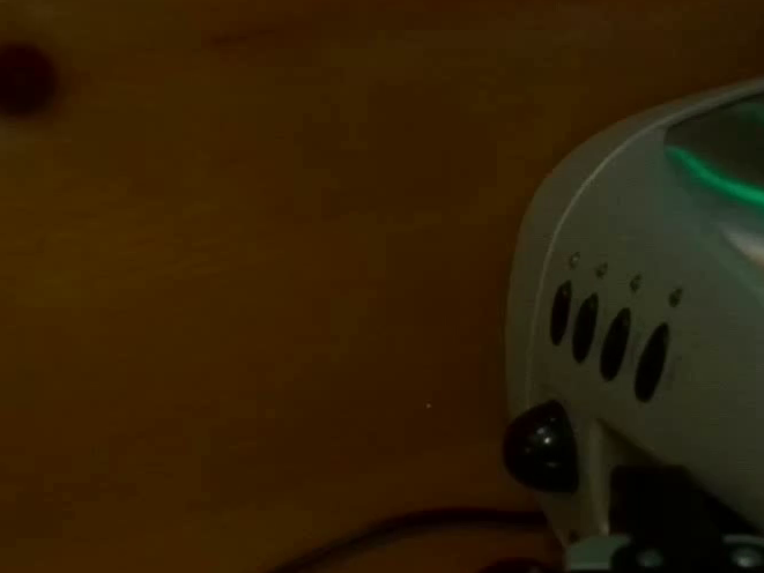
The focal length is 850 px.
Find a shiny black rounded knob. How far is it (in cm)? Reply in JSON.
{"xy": [543, 446], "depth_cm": 21.5}
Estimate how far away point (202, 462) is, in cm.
26.6
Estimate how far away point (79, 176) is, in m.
0.22
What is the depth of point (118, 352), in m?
0.24
